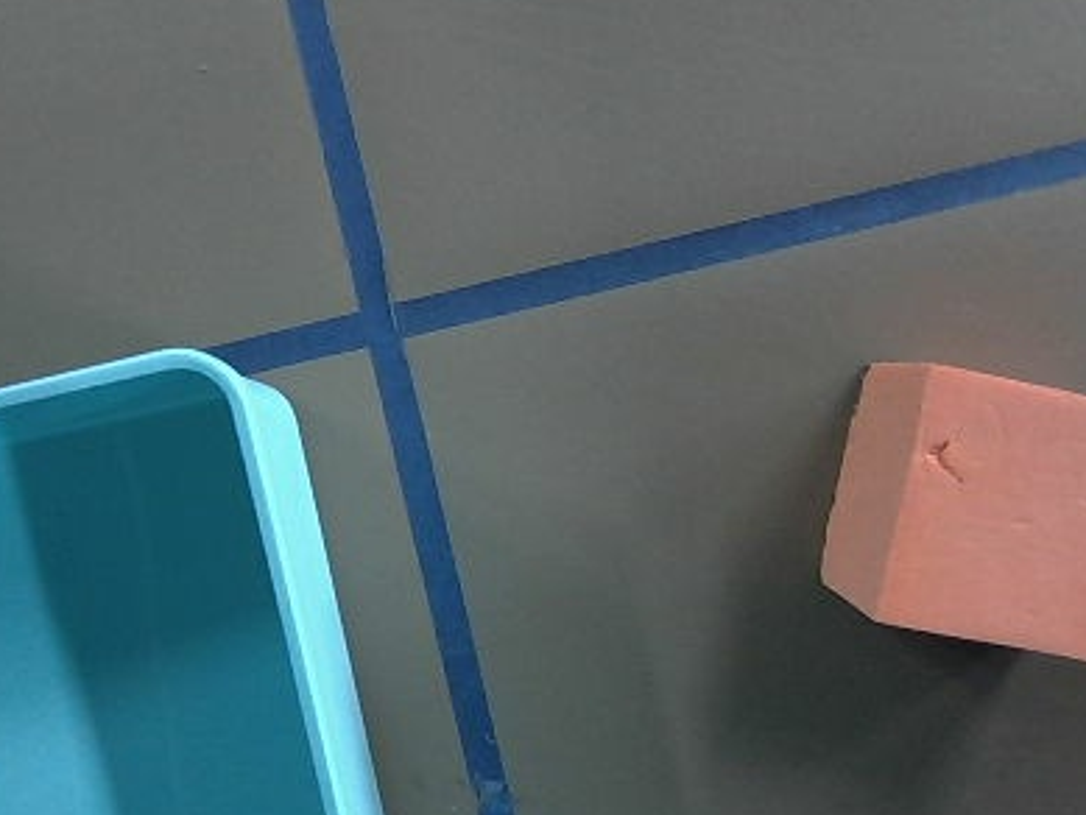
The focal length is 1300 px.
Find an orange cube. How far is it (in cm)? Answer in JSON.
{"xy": [1006, 509], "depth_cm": 29.8}
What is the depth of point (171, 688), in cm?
36.5
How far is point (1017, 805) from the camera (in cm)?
36.3
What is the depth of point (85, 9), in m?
0.35
